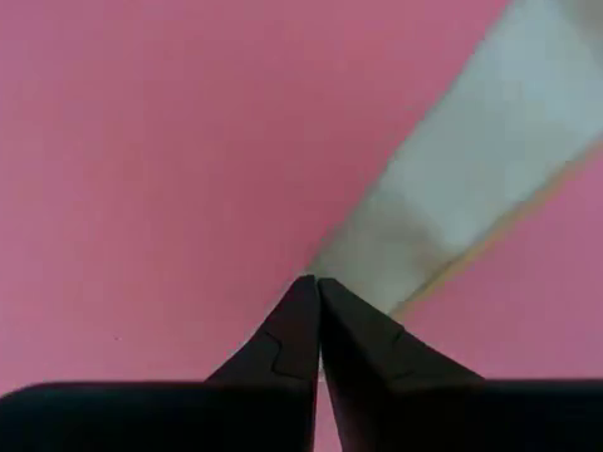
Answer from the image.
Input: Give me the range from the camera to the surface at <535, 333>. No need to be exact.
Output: 10 centimeters
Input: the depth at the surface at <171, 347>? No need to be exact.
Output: 10 centimeters
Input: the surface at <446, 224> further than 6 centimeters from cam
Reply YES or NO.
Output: YES
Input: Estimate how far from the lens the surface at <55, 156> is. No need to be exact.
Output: 9 centimeters
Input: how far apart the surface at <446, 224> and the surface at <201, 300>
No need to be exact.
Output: 6 centimeters
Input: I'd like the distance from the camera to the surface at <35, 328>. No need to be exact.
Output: 10 centimeters
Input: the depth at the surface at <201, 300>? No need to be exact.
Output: 10 centimeters
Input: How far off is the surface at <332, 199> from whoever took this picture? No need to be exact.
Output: 10 centimeters
